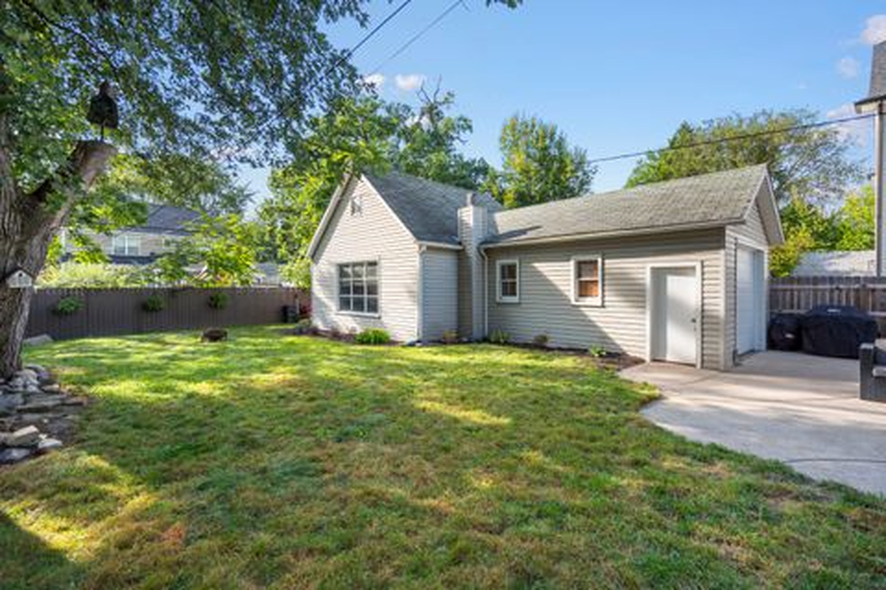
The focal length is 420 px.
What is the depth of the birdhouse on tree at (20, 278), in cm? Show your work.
Endpoints: (5, 279), (33, 279)
Physical size ~ 37.1 cm
Size in the image = 33 - 5 = 28 px
Depth = focal length * physical size / size in the image = 420 * 37.1 / 28 = 556.5 cm
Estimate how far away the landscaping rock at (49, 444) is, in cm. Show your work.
Endpoints: (35, 450), (63, 441)
Physical size ~ 28.4 cm
Size in the image = sqrt((63 - 35)**2 + (450 - 441)**2) = 29 px
Depth = focal length * physical size / size in the image = 420 * 28.4 / 29 = 411.3 cm
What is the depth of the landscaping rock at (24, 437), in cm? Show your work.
Endpoints: (3, 443), (40, 432)
Physical size ~ 37.6 cm
Size in the image = sqrt((40 - 3)**2 + (443 - 432)**2) = 39 px
Depth = focal length * physical size / size in the image = 420 * 37.6 / 39 = 404.9 cm
